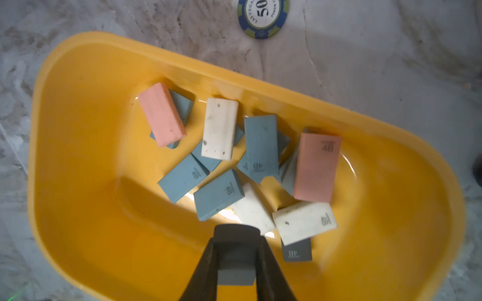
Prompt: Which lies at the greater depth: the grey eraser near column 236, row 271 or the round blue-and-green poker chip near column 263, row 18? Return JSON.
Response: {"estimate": "round blue-and-green poker chip"}

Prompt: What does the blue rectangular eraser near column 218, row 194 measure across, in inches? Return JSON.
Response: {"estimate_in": 1.0}

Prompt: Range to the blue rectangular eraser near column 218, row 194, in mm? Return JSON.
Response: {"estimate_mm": 144}

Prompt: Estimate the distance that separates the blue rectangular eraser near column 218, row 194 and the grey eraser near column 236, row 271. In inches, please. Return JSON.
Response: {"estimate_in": 2.4}

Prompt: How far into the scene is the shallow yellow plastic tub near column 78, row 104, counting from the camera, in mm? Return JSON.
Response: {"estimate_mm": 120}

